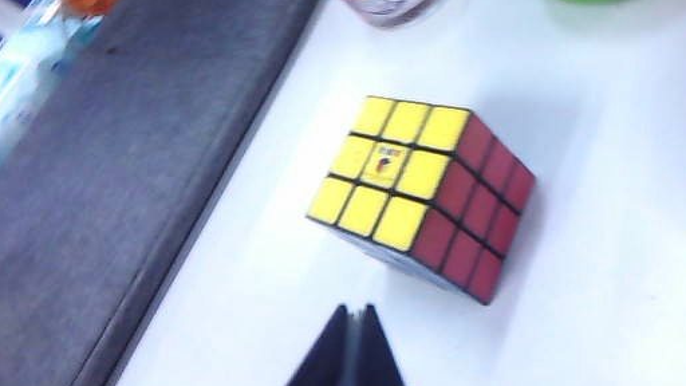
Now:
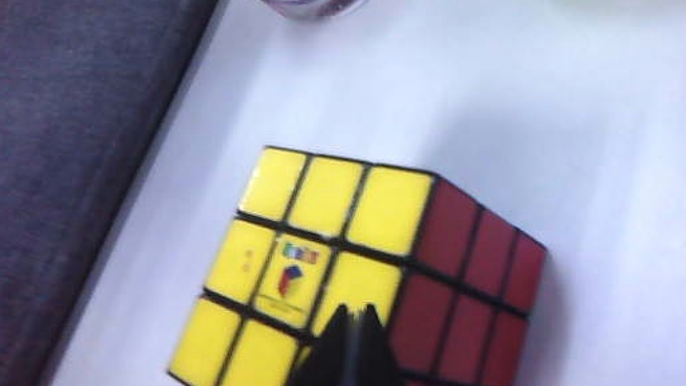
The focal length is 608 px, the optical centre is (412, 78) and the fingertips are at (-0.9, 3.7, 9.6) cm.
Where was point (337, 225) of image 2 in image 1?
[412, 136]
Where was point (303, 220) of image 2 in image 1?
[391, 135]
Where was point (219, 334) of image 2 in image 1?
[339, 194]
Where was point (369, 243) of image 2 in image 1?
[430, 145]
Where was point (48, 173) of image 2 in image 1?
[185, 122]
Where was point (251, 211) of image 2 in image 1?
[359, 131]
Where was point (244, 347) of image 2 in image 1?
[354, 200]
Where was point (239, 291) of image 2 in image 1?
[352, 172]
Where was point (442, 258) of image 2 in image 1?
[471, 158]
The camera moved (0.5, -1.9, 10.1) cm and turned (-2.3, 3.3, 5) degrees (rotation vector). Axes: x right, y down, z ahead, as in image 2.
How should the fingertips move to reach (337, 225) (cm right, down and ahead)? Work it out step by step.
In image 1: (412, 136)
Lens distortion: small
With the camera's turn undone = (412, 136) rotated by (2.3, -3.3, -5) degrees = (381, 113)
Shift in y = 113 - 225 = -112 px
Pixels from centre = 113 - 78 = 35 px
Depth = (focal length × move down - pixels from centre × move ahead) / shift = (608 × (-1.9) - 35 × 10.1) / (-112) = (-1155.2 - 353.5) / (-112) = -1508.7 / (-112) = 13.5 cm
Right of the camera = (x - centre x) × depth / focal length = (337 - 412) × 13.5 / 608 = -1.7 cm
Down from the camera = (y - centre y) × depth / focal length = (225 - 78) × 13.5 / 608 = 3.3 cm
Offset = (right, down, depth) - fingertips = (-1.7, 3.3, 13.5) - (-0.9, 3.7, 9.6) = (-0.8, -0.4, 3.9) cm
Between the fingers? no
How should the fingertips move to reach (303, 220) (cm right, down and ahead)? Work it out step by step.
In image 1: (391, 135)
Lens distortion: small
With the camera's turn undone = (391, 135) rotated by (2.3, -3.3, -5) degrees = (360, 114)
Shift in y = 114 - 220 = -106 px
Pixels from centre = 114 - 78 = 36 px
Depth = (focal length × move down - pixels from centre × move ahead) / shift = (608 × (-1.9) - 36 × 10.1) / (-106) = (-1155.2 - 363.6) / (-106) = -1518.8 / (-106) = 14.3 cm
Right of the camera = (x - centre x) × depth / focal length = (303 - 412) × 14.3 / 608 = -2.6 cm
Down from the camera = (y - centre y) × depth / focal length = (220 - 78) × 14.3 / 608 = 3.3 cm
Offset = (right, down, depth) - fingertips = (-2.6, 3.3, 14.3) - (-0.9, 3.7, 9.6) = (-1.7, -0.4, 4.7) cm
Between the fingers? no
